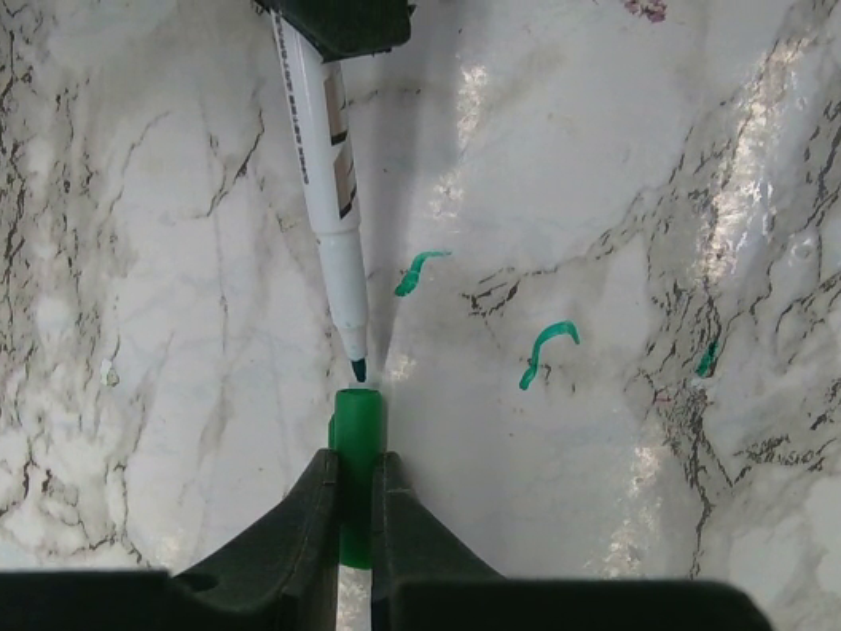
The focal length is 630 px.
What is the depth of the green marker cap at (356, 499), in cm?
15.1
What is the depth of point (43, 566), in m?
0.178
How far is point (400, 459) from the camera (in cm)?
15.1
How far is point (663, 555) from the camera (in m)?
0.145
